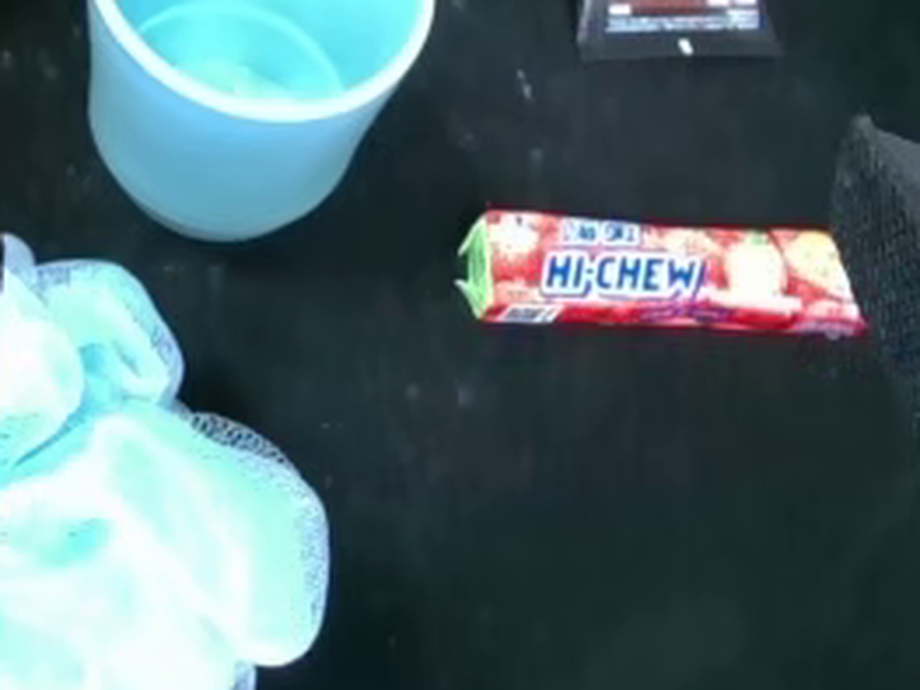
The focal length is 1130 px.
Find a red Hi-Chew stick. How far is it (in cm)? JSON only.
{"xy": [662, 278], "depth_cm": 32.8}
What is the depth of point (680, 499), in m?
0.321
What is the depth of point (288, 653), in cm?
21.4
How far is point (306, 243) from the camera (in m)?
0.330
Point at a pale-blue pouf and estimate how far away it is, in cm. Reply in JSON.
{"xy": [68, 576], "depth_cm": 19.5}
